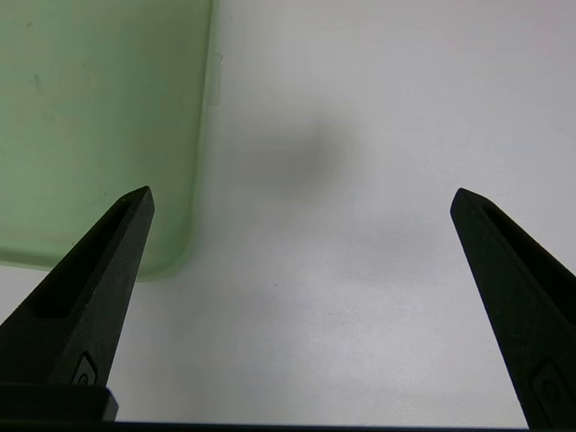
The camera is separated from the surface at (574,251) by 24.8 cm.
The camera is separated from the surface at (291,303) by 24.4 cm.
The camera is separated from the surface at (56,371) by 6.5 cm.
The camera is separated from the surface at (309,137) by 24.4 cm.
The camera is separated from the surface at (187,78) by 23.9 cm.
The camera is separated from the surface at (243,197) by 24.2 cm.
